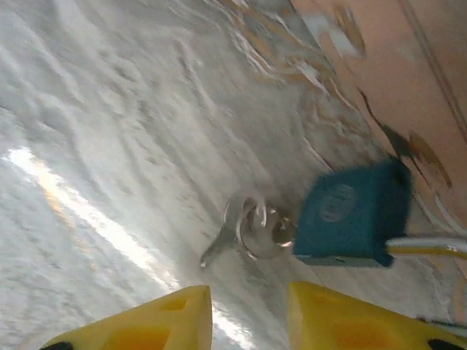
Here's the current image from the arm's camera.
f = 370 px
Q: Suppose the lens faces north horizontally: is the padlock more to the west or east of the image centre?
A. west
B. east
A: B. east
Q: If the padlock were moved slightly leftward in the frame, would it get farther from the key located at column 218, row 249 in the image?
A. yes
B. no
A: B. no
